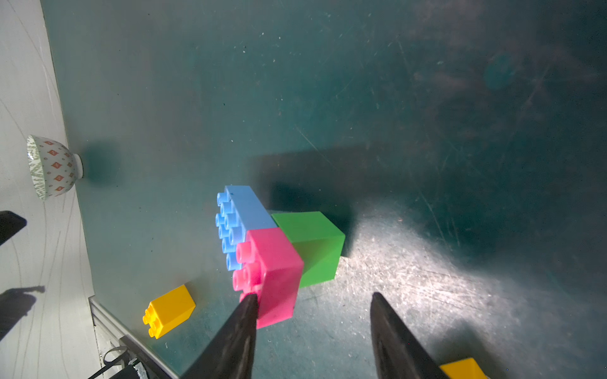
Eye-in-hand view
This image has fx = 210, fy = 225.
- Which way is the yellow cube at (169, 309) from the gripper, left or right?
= left
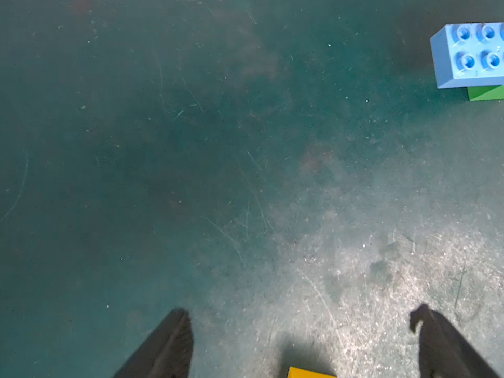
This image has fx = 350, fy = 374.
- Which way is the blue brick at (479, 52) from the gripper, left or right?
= right
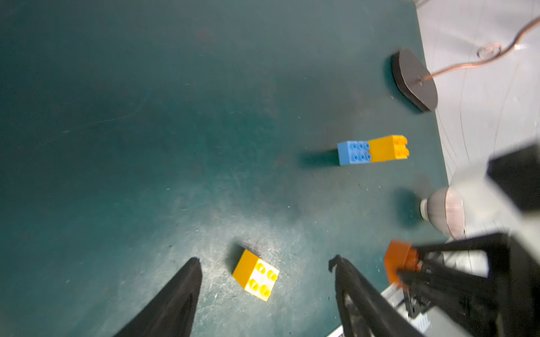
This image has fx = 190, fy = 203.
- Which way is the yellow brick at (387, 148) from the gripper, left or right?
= right
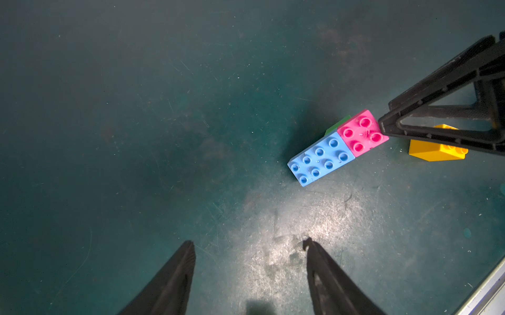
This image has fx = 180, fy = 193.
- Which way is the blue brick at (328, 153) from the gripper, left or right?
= right
